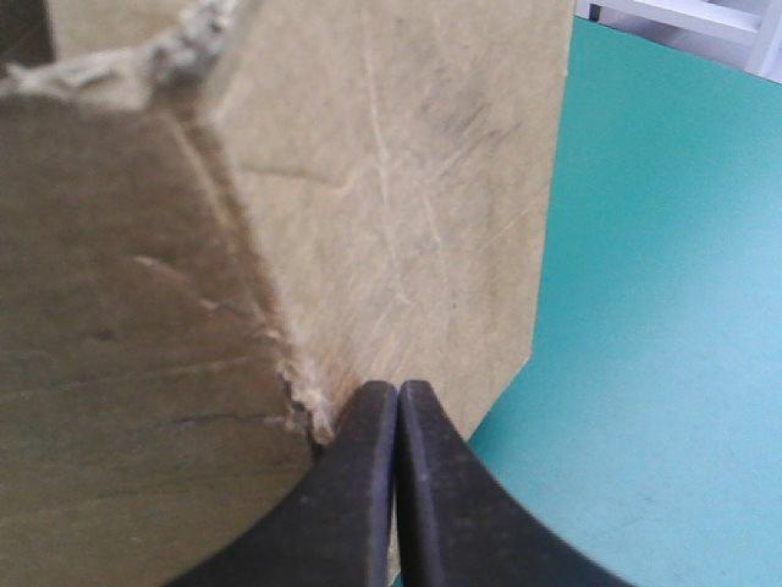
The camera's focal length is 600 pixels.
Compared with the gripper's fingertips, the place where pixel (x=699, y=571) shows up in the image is lower.
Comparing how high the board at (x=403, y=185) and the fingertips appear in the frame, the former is higher.
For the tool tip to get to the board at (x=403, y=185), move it 0.1 cm to the right, 4.6 cm up and 1.3 cm forward.
